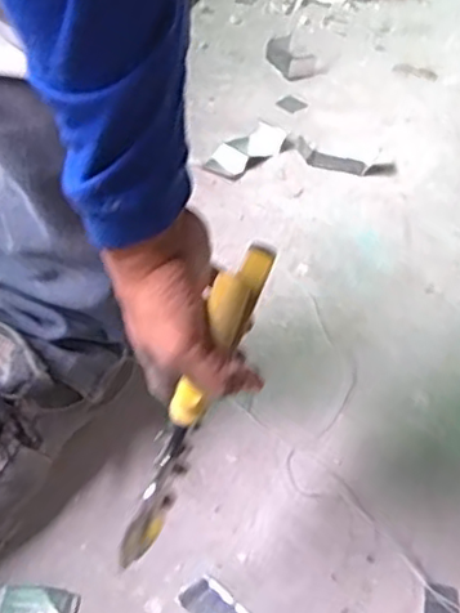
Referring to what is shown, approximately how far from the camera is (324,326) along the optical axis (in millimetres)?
804

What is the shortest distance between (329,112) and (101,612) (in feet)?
2.395

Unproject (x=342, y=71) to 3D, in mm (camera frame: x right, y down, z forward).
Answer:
(169, -354, 1167)

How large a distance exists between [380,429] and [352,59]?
2.243 ft

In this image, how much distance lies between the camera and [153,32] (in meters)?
0.345

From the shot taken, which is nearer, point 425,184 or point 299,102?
point 425,184

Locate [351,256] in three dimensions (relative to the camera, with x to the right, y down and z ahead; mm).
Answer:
(137, -56, 889)

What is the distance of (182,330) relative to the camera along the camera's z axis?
43.8 cm

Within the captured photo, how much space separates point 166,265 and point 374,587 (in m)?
0.335

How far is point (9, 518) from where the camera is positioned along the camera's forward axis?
63.0 cm

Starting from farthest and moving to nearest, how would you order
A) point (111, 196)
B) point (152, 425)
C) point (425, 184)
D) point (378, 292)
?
point (425, 184)
point (378, 292)
point (152, 425)
point (111, 196)

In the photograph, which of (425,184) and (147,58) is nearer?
(147,58)

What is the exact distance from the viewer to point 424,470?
69.3cm

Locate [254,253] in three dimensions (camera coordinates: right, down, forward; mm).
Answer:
(17, -38, 559)

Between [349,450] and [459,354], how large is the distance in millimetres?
165

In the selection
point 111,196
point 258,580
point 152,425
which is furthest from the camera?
point 152,425

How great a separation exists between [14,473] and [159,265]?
267 millimetres

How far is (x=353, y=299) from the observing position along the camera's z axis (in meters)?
0.842

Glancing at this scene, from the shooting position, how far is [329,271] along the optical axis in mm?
870

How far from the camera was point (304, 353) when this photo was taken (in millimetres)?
783

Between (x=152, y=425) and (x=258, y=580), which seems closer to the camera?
(x=258, y=580)

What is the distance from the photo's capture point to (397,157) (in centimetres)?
100.8

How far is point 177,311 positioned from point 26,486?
0.282 meters
